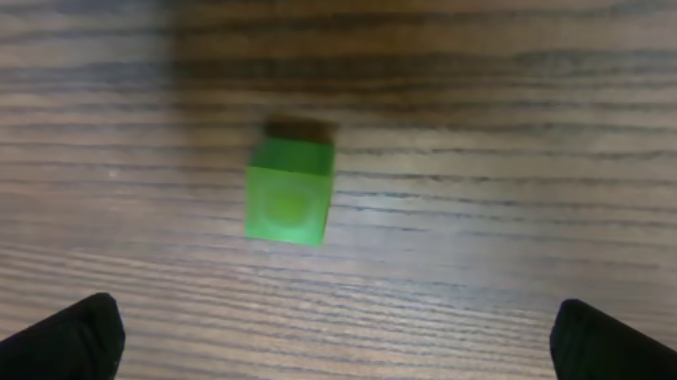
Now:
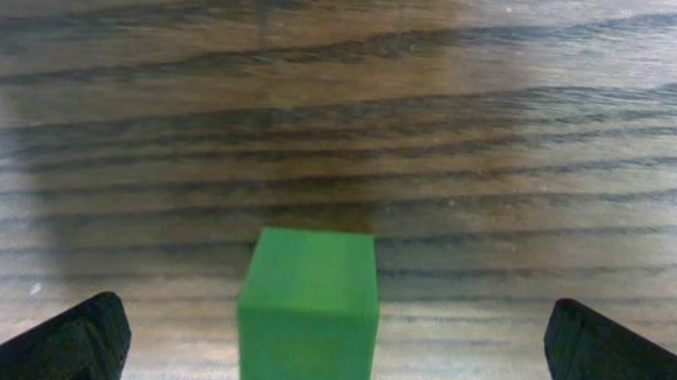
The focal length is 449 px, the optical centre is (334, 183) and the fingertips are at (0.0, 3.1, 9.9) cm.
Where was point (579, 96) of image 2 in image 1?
[469, 58]
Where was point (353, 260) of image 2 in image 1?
[320, 155]
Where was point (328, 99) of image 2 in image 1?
[310, 55]
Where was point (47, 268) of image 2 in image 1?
[122, 160]
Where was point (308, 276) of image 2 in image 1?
[290, 160]
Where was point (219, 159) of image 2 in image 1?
[239, 90]
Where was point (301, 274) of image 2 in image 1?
[287, 159]
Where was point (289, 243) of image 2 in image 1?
[281, 147]
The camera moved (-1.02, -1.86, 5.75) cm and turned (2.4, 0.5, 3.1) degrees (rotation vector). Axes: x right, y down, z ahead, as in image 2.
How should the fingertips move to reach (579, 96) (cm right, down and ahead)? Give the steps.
Match in image 1: (469, 58)
Lens distortion: small
With the camera's turn undone = (469, 58) rotated by (-2.4, -0.5, -3.1) degrees = (457, 71)
Shift in x = 457 − 579 = -122 px
Pixels from centre = 457 − 334 = 123 px
Depth = (focal length × move right − pixels from centre × move ahead) ÷ shift = (449 × (-1.02) − 123 × 5.75) ÷ (-122) = (-457.98 − 707.25) ÷ (-122) = -1165.23 ÷ (-122) = 9.6 cm
Right of the camera = (x − centre x) × depth ÷ focal length = (579 − 334) × 9.6 ÷ 449 = 5.2 cm
Down from the camera = (y − centre y) × depth ÷ focal length = (96 − 183) × 9.6 ÷ 449 = -1.9 cm
From the fingertips = (right, down, depth) − fingertips = (5.2, -1.9, 9.6) − (0.0, 3.1, 9.9) = (5.2, -5.0, -0.3) cm
Is that point where the fingertips would close? no
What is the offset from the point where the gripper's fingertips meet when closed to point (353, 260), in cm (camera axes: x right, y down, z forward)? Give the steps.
Match in image 1: (320, 155)
Lens distortion: small
With the camera's turn undone = (320, 155) rotated by (-2.4, -0.5, -3.1) degrees = (315, 175)
Shift in y = 175 − 260 = -85 px
Pixels from centre = 175 − 183 = -8 px
Depth = (focal length × move down − pixels from centre × move ahead) ÷ shift = (449 × (-1.86) − (-8) × 5.75) ÷ (-85) = (-835.14 − (-46)) ÷ (-85) = -789.14 ÷ (-85) = 9.3 cm
Right of the camera = (x − centre x) × depth ÷ focal length = (353 − 334) × 9.3 ÷ 449 = 0.4 cm
Down from the camera = (y − centre y) × depth ÷ focal length = (260 − 183) × 9.3 ÷ 449 = 1.6 cm
From the fingertips = (right, down, depth) − fingertips = (0.4, 1.6, 9.3) − (0.0, 3.1, 9.9) = (0.4, -1.5, -0.6) cm
Is that point where the fingertips would close? maybe
